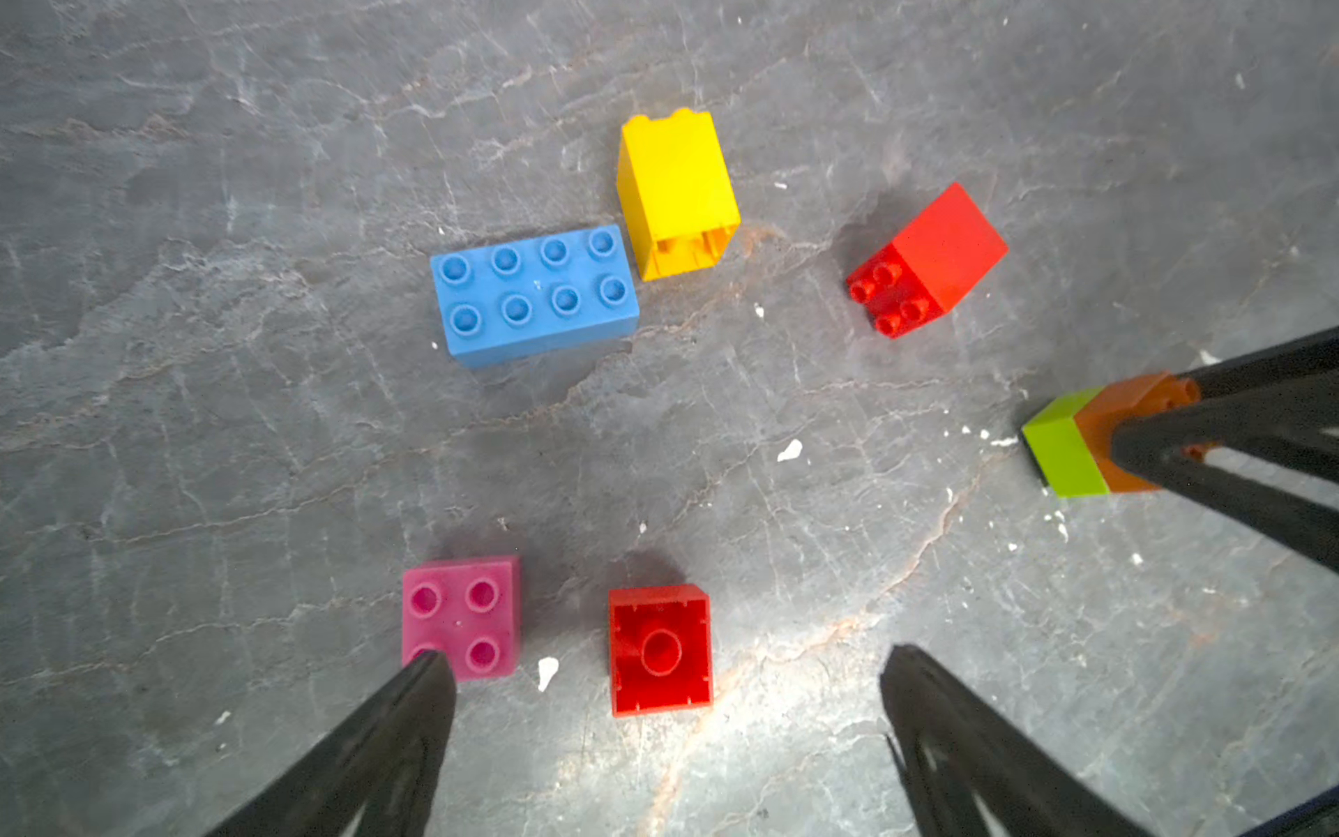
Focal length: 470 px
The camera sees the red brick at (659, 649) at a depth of 5.9 inches.
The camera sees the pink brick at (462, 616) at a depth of 5.6 inches.
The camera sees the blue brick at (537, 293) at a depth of 6.2 inches.
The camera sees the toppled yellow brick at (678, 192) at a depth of 6.2 inches.
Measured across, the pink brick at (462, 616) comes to 1.3 inches.
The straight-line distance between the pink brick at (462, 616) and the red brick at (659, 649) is 2.4 inches.
